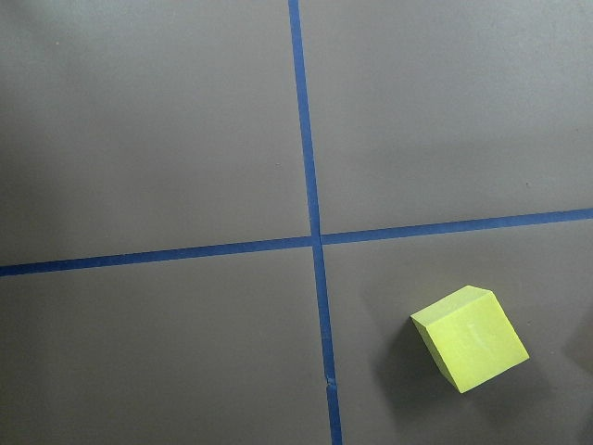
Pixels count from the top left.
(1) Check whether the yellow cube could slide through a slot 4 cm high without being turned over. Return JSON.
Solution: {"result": false}
